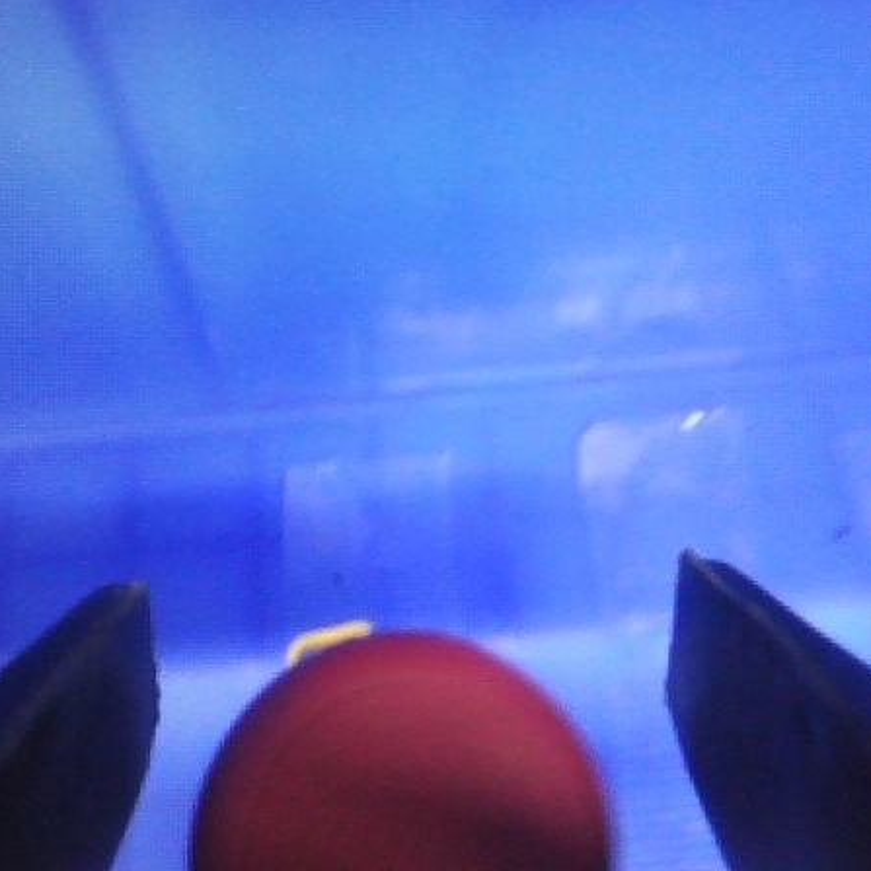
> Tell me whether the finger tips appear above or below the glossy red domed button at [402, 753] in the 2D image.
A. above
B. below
A
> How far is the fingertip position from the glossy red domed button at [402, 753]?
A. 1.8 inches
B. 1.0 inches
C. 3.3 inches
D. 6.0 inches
B
